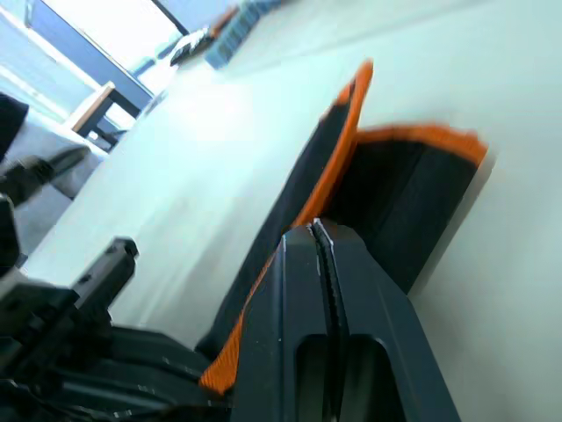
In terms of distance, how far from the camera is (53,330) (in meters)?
0.123

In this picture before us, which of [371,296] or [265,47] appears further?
[265,47]

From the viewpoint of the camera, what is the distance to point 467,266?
0.325 feet

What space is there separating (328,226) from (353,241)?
12 mm

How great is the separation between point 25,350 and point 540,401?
0.492ft

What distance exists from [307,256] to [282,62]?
271mm

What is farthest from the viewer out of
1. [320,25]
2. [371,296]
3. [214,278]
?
[320,25]

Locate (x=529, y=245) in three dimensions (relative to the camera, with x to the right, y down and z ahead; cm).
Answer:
(6.8, 1.0, 9.2)

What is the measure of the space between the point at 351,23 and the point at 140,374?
0.263 metres

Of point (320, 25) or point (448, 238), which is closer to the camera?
point (448, 238)

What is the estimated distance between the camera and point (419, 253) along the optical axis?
10.2 centimetres

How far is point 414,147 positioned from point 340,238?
0.052m

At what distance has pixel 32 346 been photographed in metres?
0.116

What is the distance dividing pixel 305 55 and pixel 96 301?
9.17 inches

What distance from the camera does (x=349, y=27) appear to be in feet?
0.840

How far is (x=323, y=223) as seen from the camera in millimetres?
94

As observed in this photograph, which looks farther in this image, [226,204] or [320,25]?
[320,25]

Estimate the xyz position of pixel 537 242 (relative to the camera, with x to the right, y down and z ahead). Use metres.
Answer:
(0.069, 0.009, 0.091)

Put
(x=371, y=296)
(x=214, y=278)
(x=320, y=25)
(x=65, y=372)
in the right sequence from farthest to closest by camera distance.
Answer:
(x=320, y=25), (x=214, y=278), (x=65, y=372), (x=371, y=296)

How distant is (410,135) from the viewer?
118mm

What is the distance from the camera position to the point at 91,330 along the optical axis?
135 mm

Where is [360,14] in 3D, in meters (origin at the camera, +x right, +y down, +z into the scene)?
(0.059, -0.146, 0.256)

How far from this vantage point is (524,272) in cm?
8.9
